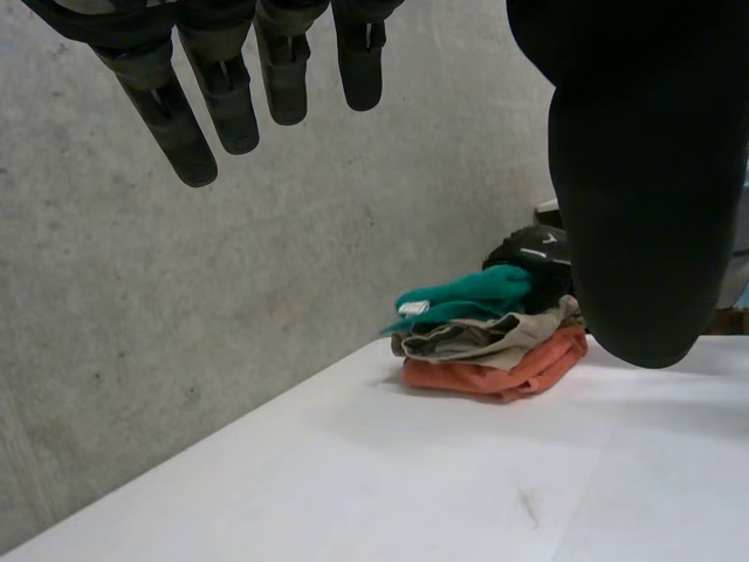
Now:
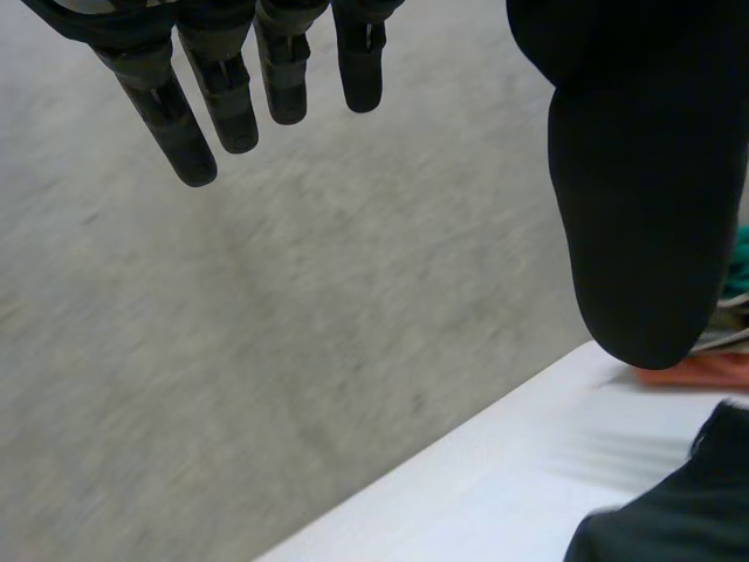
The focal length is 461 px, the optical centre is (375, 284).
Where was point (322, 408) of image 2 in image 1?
[66, 401]
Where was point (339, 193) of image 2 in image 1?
[121, 154]
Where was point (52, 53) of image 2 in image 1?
out of view
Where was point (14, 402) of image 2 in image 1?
out of view
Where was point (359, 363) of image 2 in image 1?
[124, 351]
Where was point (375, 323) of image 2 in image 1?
[149, 307]
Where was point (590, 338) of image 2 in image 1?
[380, 336]
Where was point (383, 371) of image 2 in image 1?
[153, 361]
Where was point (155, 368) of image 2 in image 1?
out of view
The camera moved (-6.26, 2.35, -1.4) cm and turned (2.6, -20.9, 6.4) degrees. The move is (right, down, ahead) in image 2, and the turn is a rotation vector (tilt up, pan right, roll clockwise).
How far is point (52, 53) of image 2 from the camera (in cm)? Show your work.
In image 1: out of view, so can't triangulate
Depth by eye ≈ 58.5 cm
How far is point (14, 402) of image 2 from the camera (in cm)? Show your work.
In image 1: out of view, so can't triangulate
Depth by eye ≈ 51.2 cm
